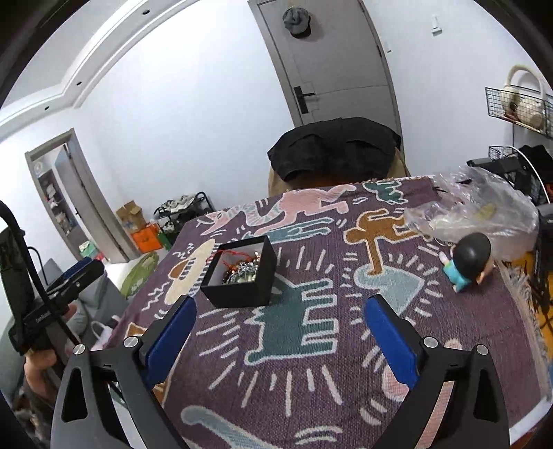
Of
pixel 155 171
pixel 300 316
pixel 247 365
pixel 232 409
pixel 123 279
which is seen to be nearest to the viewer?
pixel 232 409

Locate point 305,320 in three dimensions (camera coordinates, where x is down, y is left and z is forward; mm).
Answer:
(119, -37, 288)

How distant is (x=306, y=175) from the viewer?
748 mm

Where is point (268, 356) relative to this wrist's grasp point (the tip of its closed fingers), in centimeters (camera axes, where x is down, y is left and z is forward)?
(12.4, 1.7, 12.7)

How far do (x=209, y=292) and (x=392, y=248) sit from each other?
0.323 m

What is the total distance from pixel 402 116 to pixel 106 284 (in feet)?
8.677

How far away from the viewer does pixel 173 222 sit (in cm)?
204.5

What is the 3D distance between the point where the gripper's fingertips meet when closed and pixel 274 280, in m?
0.249

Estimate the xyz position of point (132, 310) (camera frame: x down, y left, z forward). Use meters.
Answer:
(0.173, 0.353, 0.399)

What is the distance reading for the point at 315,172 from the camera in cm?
73.0

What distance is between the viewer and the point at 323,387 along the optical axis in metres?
0.201

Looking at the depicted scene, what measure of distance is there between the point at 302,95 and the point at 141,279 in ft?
7.901

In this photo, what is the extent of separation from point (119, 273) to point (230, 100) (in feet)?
8.459

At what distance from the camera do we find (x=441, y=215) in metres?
0.312

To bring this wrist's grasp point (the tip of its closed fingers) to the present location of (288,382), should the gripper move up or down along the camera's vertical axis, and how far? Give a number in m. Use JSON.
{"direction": "down", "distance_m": 0.141}

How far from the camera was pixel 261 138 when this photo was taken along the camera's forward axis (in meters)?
1.658

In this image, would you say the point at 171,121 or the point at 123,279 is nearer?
the point at 171,121

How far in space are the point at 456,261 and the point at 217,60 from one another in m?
1.959

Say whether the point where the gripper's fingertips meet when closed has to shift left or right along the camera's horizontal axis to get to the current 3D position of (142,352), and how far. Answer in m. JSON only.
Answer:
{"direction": "left", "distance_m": 0.054}

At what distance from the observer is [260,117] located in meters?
1.547

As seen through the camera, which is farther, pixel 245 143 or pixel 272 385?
pixel 245 143

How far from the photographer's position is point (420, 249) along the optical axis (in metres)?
0.314

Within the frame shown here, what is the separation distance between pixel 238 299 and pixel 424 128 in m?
1.454

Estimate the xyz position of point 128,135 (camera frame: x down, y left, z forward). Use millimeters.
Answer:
(-1111, 1638, 1674)

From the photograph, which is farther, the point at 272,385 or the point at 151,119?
the point at 151,119

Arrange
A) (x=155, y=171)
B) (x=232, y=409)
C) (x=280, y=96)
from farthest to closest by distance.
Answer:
(x=155, y=171), (x=280, y=96), (x=232, y=409)

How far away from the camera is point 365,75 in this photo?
1.202 meters
